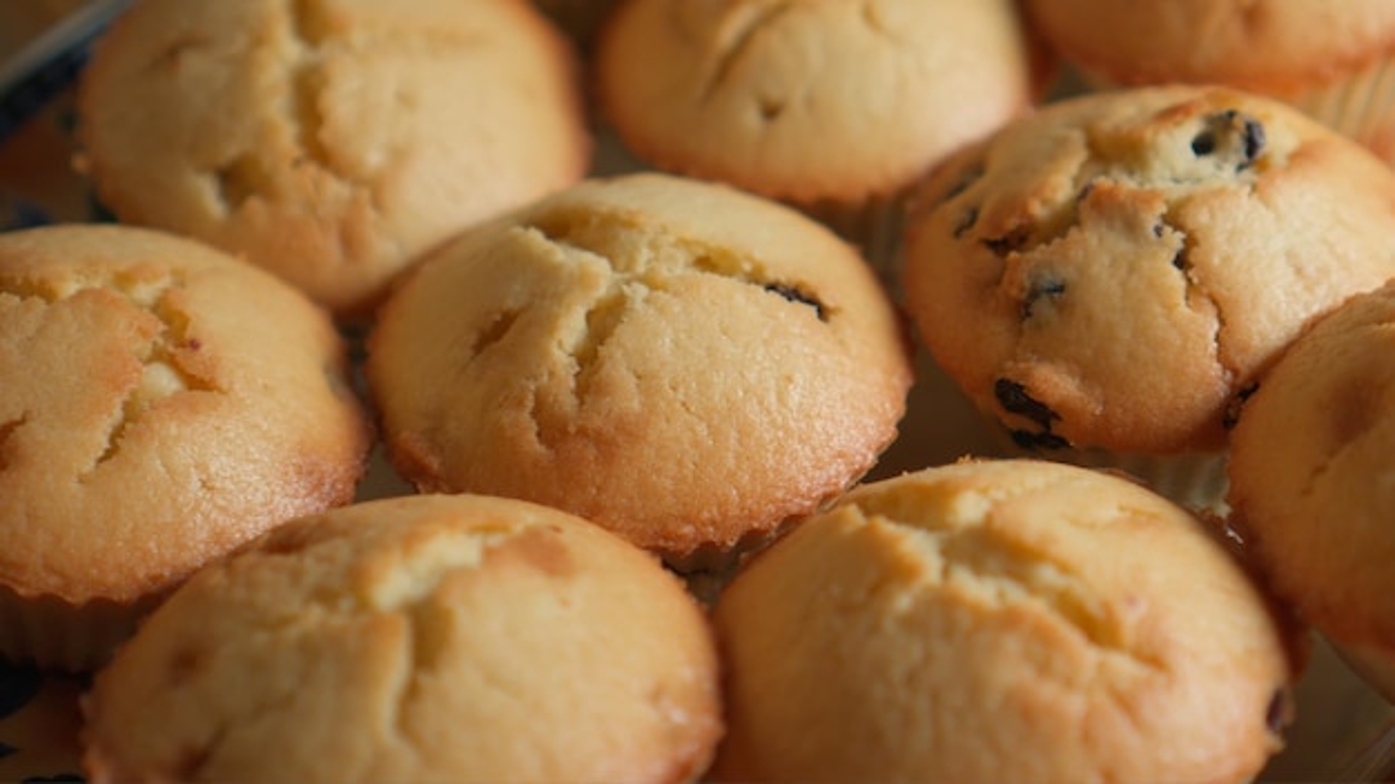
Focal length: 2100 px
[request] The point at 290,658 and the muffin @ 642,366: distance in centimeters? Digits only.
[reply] 6
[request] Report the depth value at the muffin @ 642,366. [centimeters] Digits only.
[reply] 27
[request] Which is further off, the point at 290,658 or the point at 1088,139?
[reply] point at 1088,139
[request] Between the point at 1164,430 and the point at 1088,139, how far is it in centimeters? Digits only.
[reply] 5
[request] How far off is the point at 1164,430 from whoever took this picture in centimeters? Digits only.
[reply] 27
